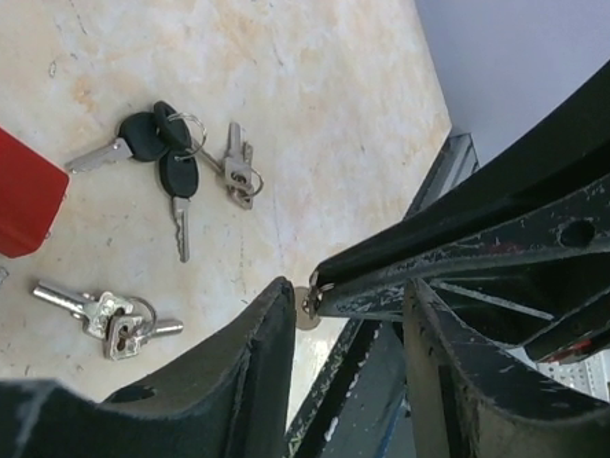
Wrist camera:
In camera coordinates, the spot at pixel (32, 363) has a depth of 0.196 metres.
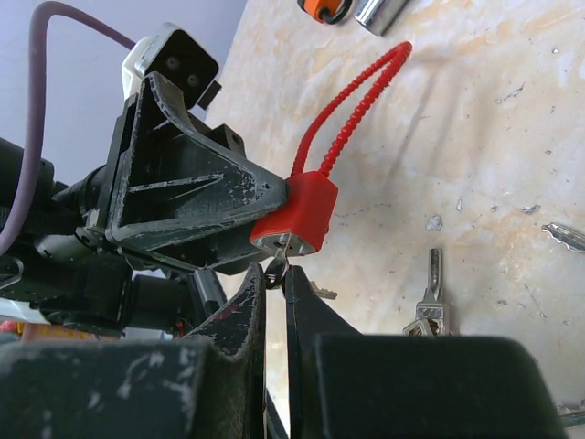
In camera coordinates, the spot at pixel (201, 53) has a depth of 0.241 metres.
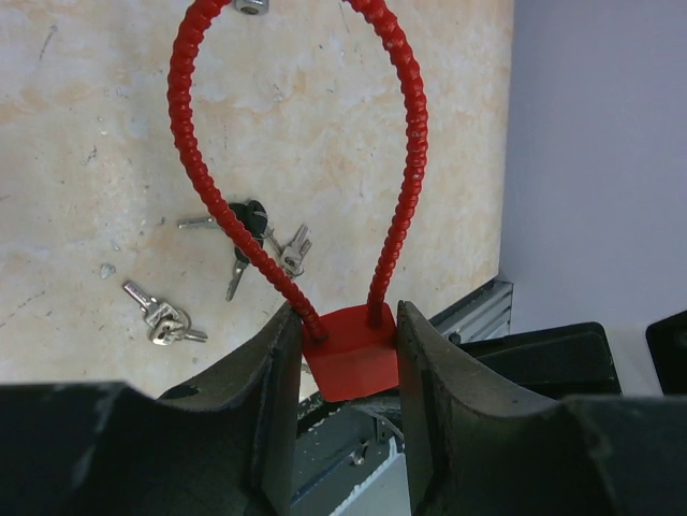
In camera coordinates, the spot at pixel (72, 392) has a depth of 0.034 metres.
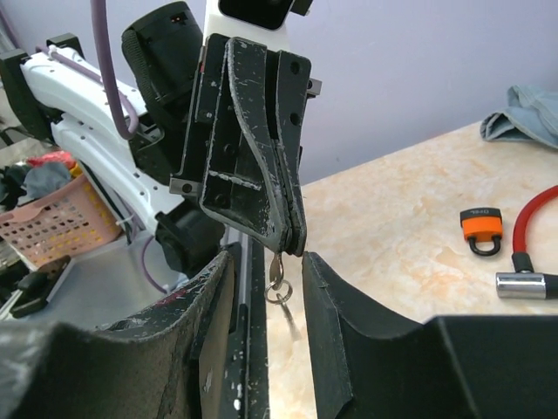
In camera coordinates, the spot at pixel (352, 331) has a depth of 0.066 metres.
